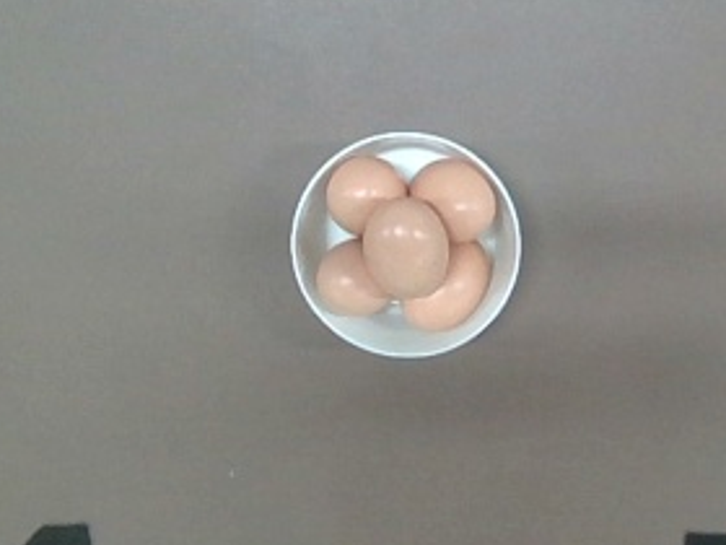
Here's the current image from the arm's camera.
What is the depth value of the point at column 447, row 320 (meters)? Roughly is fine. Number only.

0.53

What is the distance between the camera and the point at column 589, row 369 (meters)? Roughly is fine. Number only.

0.57

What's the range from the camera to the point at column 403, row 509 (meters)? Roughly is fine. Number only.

0.60

